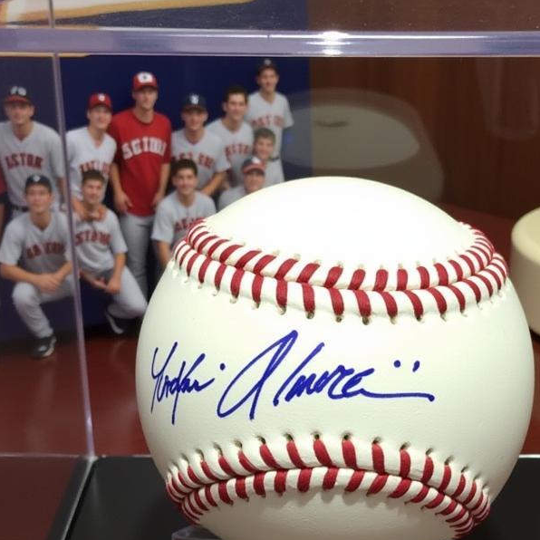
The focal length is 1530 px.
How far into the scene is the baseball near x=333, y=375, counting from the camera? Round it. ~25 centimetres
